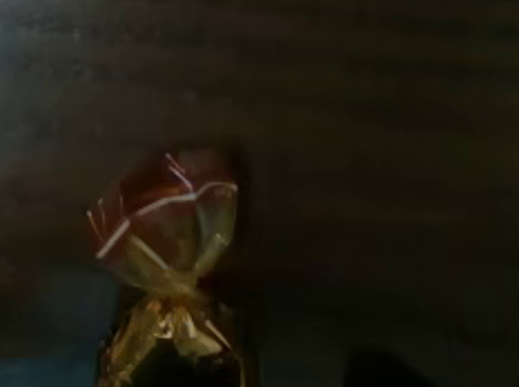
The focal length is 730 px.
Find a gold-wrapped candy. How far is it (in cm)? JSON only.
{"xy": [172, 330], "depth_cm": 8.8}
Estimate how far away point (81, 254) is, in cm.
9.6
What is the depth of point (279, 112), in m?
0.088
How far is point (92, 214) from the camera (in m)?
0.093
